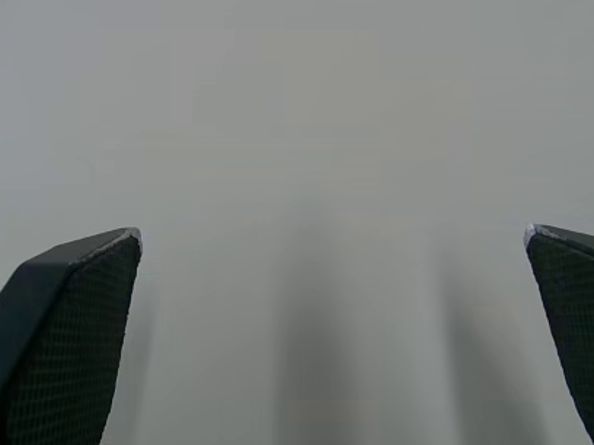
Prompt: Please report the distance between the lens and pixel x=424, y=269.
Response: Pixel x=424, y=269 appears at a camera distance of 138 millimetres.

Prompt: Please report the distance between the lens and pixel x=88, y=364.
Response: Pixel x=88, y=364 appears at a camera distance of 76 millimetres.

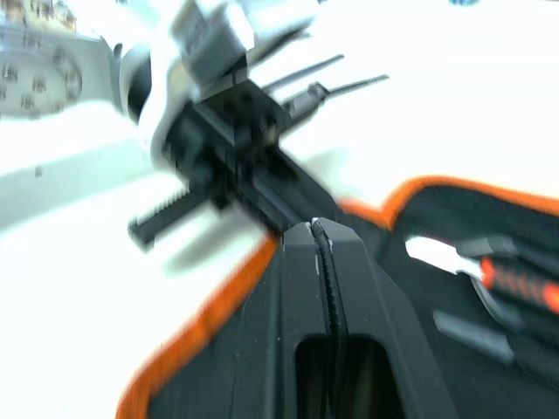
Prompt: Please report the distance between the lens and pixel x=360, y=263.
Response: Pixel x=360, y=263 appears at a camera distance of 71 millimetres.

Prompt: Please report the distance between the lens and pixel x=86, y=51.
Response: Pixel x=86, y=51 appears at a camera distance of 155 millimetres.

